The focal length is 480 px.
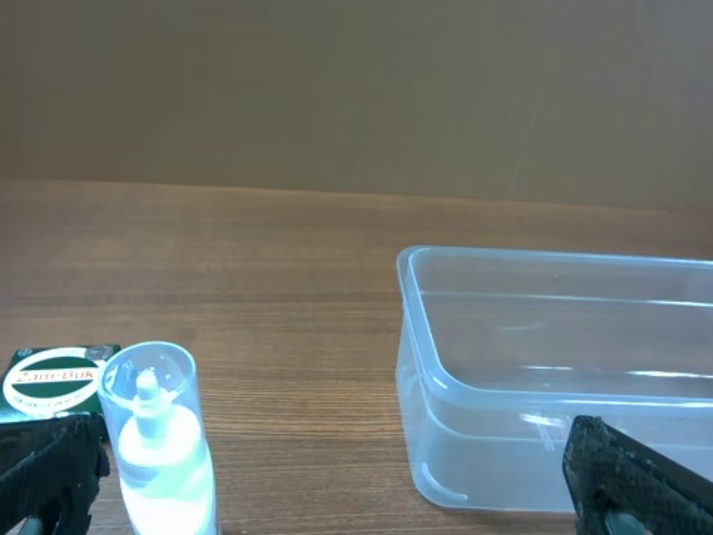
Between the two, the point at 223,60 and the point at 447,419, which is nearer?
the point at 447,419

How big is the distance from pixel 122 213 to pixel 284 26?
26.8cm

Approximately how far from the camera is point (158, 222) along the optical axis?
0.513 metres

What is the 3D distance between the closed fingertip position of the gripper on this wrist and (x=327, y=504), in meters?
0.192

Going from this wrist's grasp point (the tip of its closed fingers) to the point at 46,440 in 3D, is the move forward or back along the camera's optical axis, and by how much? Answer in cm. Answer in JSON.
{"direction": "back", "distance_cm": 1.8}

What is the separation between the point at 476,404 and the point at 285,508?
12.0 centimetres

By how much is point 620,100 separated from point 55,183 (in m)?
0.691

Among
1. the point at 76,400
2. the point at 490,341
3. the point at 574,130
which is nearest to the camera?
the point at 76,400

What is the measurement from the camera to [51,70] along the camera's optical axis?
51.1cm

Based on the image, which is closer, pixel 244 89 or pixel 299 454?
pixel 299 454

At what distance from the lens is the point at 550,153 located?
0.618 metres

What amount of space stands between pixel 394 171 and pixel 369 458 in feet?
1.319

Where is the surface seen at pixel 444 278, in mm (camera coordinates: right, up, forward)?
(57, -7, 317)

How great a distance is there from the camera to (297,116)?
56.3 cm

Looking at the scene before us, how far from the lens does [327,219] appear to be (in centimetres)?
55.3

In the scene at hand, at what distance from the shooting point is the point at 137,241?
18.74 inches

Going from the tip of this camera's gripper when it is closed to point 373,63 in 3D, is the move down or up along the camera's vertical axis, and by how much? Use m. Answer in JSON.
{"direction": "up", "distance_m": 0.262}

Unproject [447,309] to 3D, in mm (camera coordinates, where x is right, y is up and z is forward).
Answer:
(63, -29, 337)

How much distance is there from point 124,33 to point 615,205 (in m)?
0.643

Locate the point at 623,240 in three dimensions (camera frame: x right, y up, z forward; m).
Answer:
(0.316, 0.033, 0.583)

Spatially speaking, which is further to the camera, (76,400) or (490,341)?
(490,341)

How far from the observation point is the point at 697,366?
1.265ft

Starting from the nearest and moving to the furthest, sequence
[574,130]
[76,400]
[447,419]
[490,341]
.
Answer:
[447,419] < [76,400] < [490,341] < [574,130]

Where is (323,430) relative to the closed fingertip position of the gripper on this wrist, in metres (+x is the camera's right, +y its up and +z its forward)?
(-0.017, -0.069, 0.209)

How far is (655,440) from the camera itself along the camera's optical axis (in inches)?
9.24

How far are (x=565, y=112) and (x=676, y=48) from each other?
133 mm

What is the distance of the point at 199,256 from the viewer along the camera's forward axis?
46.3cm
